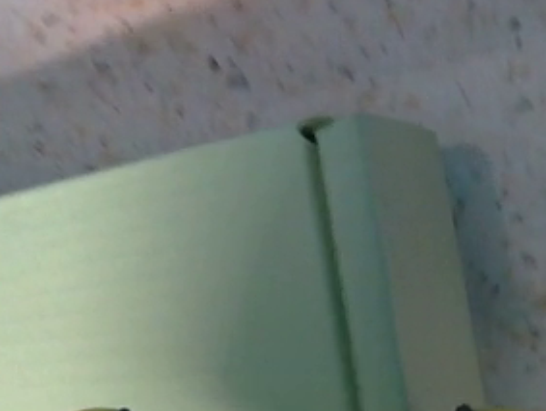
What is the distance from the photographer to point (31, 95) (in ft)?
0.61

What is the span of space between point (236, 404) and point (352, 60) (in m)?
0.08

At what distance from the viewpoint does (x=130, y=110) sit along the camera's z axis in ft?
0.57

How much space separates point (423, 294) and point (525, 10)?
6.2 cm

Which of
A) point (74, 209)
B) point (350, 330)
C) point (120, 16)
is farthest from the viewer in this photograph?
point (120, 16)

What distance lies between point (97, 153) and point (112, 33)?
0.093 feet

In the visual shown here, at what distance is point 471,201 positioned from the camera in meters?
0.14

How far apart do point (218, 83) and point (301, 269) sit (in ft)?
0.24

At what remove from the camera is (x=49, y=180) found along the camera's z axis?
0.605 feet

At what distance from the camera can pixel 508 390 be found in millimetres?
141

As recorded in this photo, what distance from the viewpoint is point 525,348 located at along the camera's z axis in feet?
0.46

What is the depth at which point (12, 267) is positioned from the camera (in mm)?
130

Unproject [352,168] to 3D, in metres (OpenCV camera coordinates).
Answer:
(0.010, -0.005, 0.100)

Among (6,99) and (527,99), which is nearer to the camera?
(527,99)

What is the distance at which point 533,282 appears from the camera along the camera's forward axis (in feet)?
0.46

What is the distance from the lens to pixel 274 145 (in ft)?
0.34

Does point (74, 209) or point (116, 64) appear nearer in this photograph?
point (74, 209)

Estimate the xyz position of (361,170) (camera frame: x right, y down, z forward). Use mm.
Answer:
(12, -5, 99)

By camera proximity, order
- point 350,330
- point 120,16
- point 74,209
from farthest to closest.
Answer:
point 120,16
point 74,209
point 350,330

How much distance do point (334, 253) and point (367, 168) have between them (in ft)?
0.04

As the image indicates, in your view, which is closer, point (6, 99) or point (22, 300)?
point (22, 300)

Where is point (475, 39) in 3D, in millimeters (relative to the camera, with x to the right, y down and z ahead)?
(39, -32, 142)

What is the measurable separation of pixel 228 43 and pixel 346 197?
0.247ft
